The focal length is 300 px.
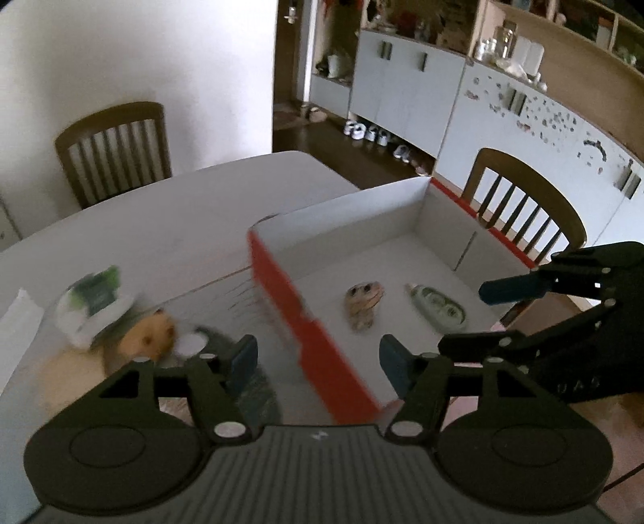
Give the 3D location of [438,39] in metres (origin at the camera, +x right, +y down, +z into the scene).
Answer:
(0.881, -1.683, 1.604)

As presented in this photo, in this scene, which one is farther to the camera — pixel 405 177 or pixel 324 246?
pixel 405 177

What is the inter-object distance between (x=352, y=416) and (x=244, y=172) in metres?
0.485

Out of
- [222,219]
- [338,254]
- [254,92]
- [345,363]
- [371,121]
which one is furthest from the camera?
[371,121]

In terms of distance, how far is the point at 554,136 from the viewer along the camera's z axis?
1167 millimetres

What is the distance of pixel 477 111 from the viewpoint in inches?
59.62

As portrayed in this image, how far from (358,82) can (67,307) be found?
2.606 metres

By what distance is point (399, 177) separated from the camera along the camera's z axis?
2107 mm

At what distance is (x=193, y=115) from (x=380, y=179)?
1.383 meters

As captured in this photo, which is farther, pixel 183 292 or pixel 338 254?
pixel 338 254

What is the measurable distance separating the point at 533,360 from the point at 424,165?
2.306 metres

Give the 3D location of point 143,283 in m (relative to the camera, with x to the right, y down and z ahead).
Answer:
(-0.240, 0.021, 0.362)

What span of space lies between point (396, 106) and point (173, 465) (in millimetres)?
2444

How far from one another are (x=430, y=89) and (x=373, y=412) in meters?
2.150

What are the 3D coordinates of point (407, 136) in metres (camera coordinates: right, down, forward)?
(0.679, -1.009, 2.086)

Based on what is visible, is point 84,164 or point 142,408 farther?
point 84,164

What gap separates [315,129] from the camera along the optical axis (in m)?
2.554

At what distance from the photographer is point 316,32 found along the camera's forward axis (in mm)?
2262

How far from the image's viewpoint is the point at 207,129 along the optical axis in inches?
44.67

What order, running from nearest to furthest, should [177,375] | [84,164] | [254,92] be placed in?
[177,375], [84,164], [254,92]

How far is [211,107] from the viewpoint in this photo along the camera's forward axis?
1.073m

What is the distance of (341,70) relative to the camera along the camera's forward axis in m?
2.415

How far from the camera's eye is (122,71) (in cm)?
73.3
